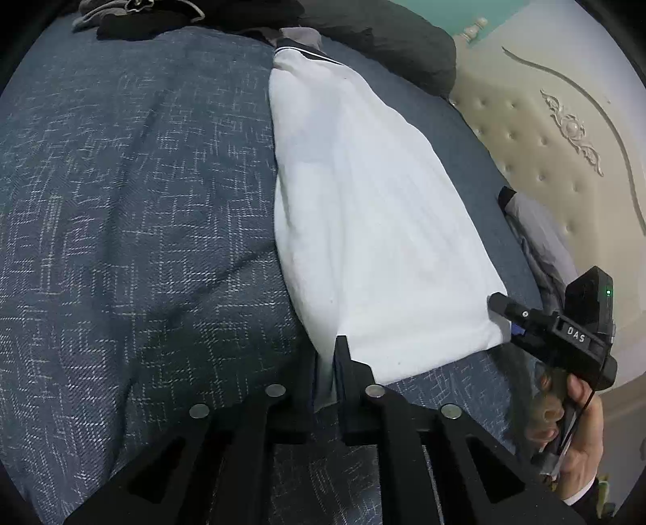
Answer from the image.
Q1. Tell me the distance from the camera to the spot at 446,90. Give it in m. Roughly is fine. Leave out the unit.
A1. 0.70

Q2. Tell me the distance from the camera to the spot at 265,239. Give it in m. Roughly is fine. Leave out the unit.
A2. 0.13

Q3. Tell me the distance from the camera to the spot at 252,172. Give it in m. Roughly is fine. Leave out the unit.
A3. 0.15

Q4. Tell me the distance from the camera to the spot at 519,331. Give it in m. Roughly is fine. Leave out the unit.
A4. 0.19

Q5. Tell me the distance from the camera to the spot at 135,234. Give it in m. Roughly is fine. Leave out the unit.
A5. 0.09

